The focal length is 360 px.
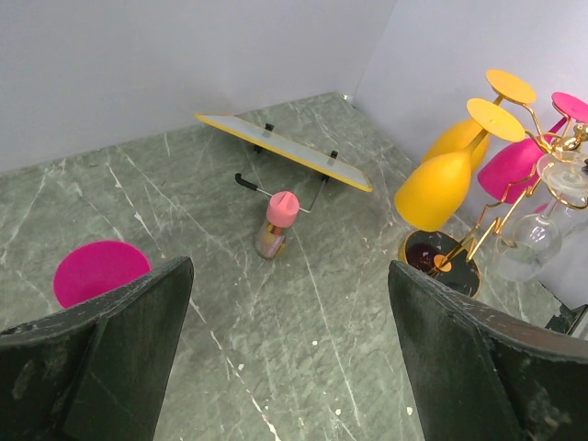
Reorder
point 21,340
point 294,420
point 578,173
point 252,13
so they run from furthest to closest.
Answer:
point 252,13
point 294,420
point 578,173
point 21,340

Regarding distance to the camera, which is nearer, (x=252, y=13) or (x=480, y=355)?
(x=480, y=355)

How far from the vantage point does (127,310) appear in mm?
93

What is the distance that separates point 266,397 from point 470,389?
42.5 centimetres

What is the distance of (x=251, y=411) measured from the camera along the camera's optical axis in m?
0.45

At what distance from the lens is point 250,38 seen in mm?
645

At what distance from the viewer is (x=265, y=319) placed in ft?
1.71

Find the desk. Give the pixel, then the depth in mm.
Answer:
(185, 203), 606 mm

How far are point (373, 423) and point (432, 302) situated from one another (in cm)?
44.5

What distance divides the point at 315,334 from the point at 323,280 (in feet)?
0.31

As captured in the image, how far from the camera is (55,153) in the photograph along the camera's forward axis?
0.58 meters

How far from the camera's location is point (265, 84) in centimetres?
76.1

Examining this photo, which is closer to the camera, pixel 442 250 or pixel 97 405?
pixel 97 405

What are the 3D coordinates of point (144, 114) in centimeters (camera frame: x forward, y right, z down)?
(63.2, -26.2, -19.2)

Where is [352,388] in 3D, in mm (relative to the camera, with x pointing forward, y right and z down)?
(495, 82, 229)

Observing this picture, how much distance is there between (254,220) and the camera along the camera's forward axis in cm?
62.1

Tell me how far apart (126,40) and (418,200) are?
47.5 centimetres

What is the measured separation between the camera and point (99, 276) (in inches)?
14.47
